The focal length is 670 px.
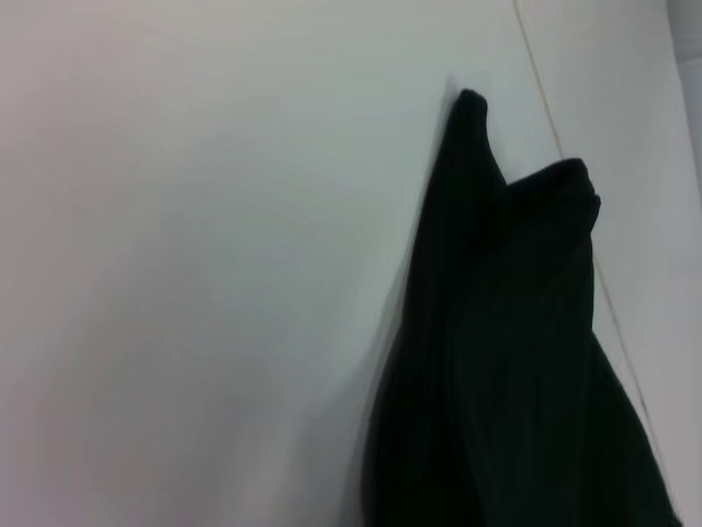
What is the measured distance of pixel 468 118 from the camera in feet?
0.84

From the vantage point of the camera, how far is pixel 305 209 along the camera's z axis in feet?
0.56

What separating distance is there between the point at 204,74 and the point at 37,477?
0.279ft

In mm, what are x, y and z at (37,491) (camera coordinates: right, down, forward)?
(-48, 35, 106)

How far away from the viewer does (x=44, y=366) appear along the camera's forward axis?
108 millimetres

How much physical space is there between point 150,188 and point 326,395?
7.4cm

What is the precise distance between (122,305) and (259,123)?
0.06 m

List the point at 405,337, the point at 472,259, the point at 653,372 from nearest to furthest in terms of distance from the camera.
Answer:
the point at 405,337 → the point at 472,259 → the point at 653,372

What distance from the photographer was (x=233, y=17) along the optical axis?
0.499 feet

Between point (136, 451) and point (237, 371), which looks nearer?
point (136, 451)

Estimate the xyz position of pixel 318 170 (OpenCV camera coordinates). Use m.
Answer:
(-0.007, -0.026, 0.178)

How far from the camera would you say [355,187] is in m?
0.19

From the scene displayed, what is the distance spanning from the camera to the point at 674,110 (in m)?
0.85

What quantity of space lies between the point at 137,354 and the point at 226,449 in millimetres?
32

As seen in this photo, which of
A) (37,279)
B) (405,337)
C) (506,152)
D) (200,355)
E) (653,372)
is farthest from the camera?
(653,372)

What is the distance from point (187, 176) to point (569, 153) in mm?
320

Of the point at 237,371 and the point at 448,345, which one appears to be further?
the point at 448,345

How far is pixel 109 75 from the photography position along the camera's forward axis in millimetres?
122

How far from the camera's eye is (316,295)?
0.17 meters

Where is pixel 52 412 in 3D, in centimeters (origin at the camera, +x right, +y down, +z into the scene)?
(-4.7, 2.3, 10.9)

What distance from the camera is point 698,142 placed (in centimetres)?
100.1

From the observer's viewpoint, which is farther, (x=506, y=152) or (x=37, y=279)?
(x=506, y=152)

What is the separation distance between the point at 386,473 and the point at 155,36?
0.13m
